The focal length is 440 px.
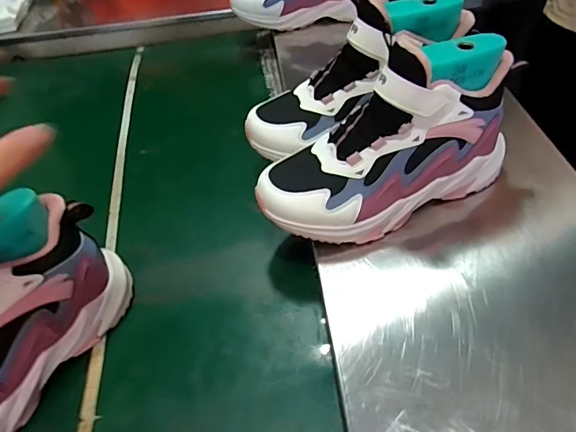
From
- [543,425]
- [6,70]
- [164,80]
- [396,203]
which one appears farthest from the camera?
[6,70]

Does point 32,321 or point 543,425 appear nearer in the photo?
point 543,425

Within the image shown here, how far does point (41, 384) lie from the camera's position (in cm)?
40.2

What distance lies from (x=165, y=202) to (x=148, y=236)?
0.052 metres

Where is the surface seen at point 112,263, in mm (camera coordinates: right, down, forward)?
(-171, 47, 451)

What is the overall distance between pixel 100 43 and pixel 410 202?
70.4 cm

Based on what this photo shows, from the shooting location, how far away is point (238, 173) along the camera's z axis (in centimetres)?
56.7

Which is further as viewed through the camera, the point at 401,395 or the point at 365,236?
the point at 365,236

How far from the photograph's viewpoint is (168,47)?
32.32 inches

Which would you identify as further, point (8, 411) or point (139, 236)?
point (139, 236)

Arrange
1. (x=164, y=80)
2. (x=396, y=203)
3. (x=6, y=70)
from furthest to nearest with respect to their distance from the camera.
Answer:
(x=6, y=70) → (x=164, y=80) → (x=396, y=203)

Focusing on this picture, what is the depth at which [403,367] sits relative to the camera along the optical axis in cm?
34.3

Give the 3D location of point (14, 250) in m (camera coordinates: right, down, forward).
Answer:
(-0.213, 0.027, 0.364)

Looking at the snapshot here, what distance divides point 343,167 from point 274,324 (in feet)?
0.530

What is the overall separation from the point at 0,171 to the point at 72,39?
682mm

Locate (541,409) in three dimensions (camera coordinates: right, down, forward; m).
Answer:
(0.186, 0.142, 0.311)

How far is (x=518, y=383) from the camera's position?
12.71 inches

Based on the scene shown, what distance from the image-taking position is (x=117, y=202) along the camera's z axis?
1.855 feet

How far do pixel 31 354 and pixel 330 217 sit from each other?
277 mm

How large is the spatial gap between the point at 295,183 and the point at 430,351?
0.187 m

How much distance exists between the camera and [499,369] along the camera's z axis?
333 millimetres

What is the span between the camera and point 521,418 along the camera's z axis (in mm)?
308

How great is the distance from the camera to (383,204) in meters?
0.411
